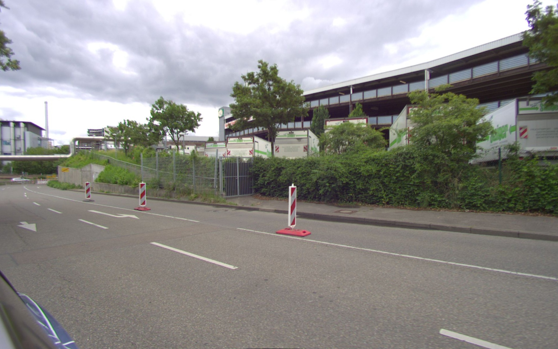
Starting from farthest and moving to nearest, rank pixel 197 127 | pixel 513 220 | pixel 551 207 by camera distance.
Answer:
pixel 197 127
pixel 551 207
pixel 513 220

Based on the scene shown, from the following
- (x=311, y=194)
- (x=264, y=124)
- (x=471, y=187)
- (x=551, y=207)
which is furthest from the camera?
(x=264, y=124)

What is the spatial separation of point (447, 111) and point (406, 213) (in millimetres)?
5104

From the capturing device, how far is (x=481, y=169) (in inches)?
438

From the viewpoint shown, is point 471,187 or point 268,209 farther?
point 268,209

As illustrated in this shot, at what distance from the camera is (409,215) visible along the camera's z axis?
9611 mm

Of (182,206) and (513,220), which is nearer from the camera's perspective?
(513,220)

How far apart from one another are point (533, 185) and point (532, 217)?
1.50 metres

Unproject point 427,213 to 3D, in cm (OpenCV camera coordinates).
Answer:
(510, 130, 966)

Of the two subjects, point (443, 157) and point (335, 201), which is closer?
point (443, 157)

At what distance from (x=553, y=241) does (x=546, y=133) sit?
7047mm

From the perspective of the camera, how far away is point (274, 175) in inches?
630

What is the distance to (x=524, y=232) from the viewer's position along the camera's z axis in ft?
23.3

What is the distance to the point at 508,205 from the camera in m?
9.69

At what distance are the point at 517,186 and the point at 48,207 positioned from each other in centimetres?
1983

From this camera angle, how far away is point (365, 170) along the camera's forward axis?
12529 mm

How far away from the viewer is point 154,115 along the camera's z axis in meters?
28.7

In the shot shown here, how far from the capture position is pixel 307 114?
56.1 ft

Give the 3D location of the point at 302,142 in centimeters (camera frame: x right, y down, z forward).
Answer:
(203, -222, 2114)

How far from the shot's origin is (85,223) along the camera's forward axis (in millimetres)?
8956

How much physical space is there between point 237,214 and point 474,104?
9.84 metres

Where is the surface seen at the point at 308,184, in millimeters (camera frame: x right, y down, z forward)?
(1658, 510, 14245)

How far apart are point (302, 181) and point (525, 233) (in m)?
9.12
